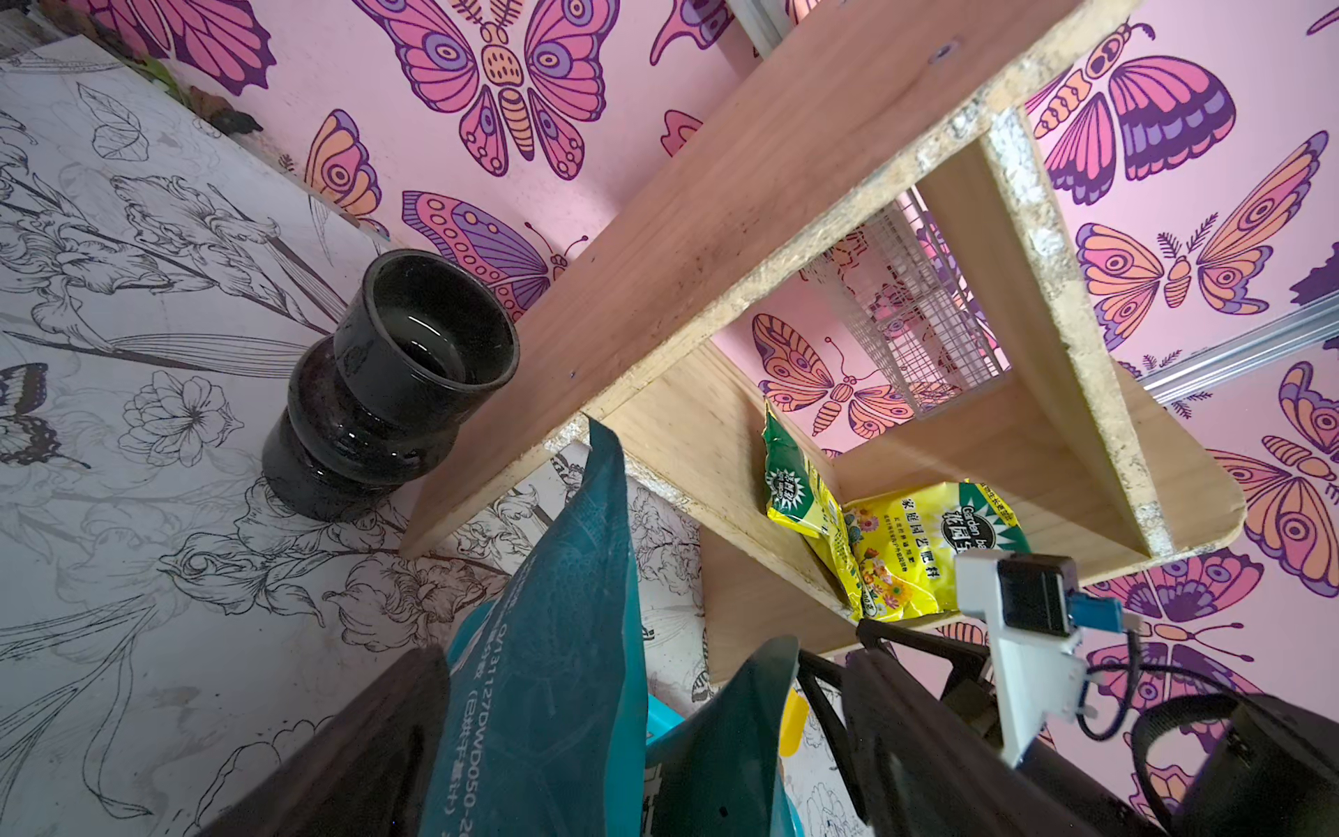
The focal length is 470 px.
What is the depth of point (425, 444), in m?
0.293
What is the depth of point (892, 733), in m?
0.084
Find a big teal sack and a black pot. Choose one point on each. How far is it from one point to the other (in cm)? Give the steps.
Big teal sack: pixel (713, 789), depth ≈ 14.4 cm
Black pot: pixel (439, 347), depth ≈ 31.9 cm
Difference across the image ≈ 21.9 cm
Depth difference = 31.9 - 14.4 = 17.5 cm
Distance = √(difference across the image² + depth difference²) = √(21.9² + 17.5²) = 28.0 cm
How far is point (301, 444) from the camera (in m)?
0.276
